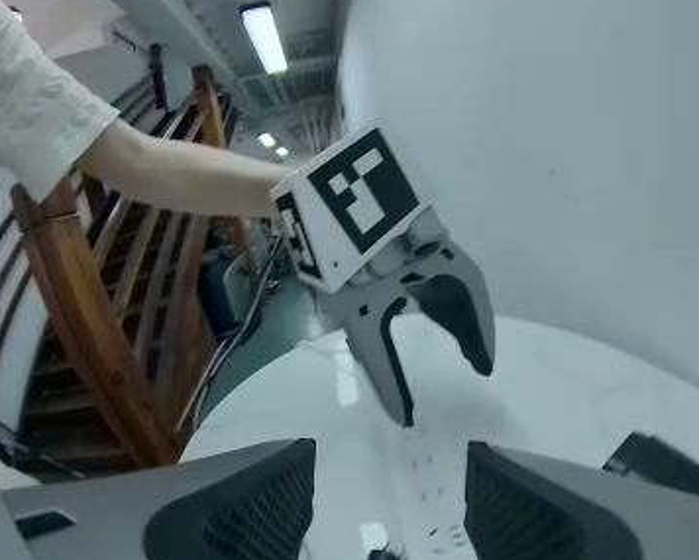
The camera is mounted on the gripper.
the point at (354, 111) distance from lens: 87.8 inches.
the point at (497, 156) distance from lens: 21.7 inches.
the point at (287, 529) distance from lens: 2.9 inches.
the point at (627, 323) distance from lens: 11.5 inches.
